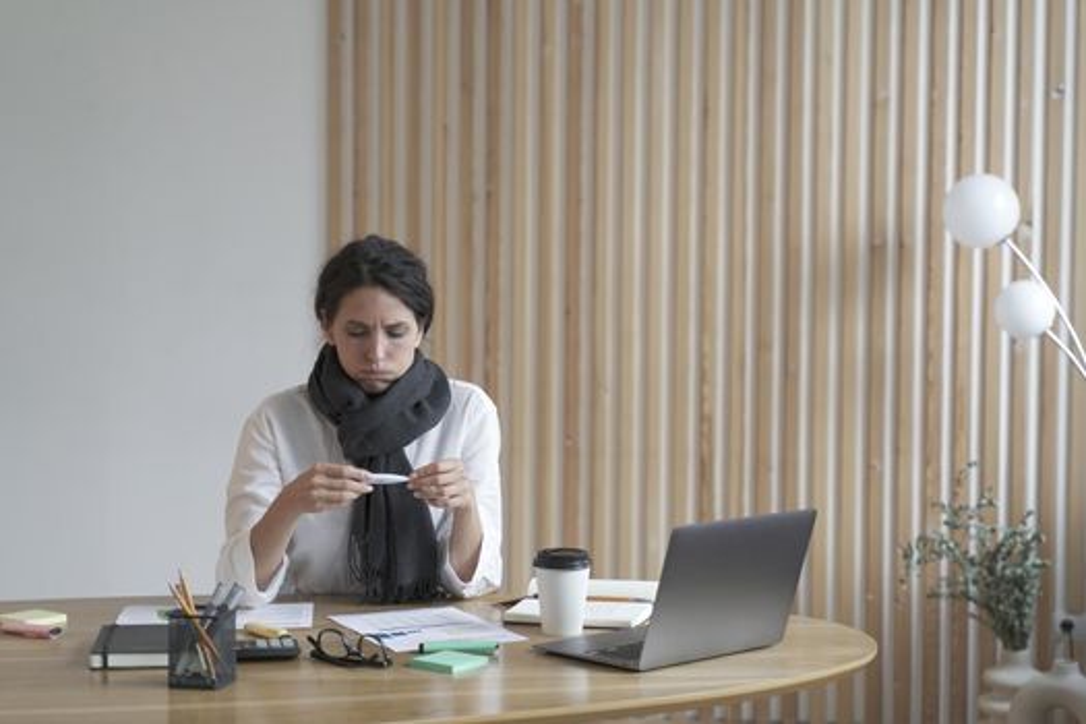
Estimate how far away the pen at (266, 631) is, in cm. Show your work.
Edges: (242, 629), (289, 632)
True span across the line of sight ≈ 8.0 cm
Apparent span = √((289 - 242)² + (632 - 629)²) = 47 px
Focal length ≈ 1430 px
Depth = focal length · true span / apparent span = 1430 · 8.0 / 47 = 243.4 cm
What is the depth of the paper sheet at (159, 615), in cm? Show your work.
Edges: (118, 615), (313, 615)
True span across the line of sight ≈ 35.9 cm
Apparent span = 313 - 118 = 195 px
Depth = focal length · true span / apparent span = 1430 · 35.9 / 195 = 263.3 cm
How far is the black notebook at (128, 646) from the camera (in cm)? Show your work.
Edges: (90, 648), (167, 648)
True span across the line of sight ≈ 12.1 cm
Apparent span = 167 - 90 = 77 px
Depth = focal length · true span / apparent span = 1430 · 12.1 / 77 = 224.7 cm
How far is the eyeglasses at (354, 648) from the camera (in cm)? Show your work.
Edges: (307, 639), (392, 662)
True span across the line of sight ≈ 14.3 cm
Apparent span = √((392 - 307)² + (662 - 639)²) = 88 px
Depth = focal length · true span / apparent span = 1430 · 14.3 / 88 = 232.4 cm
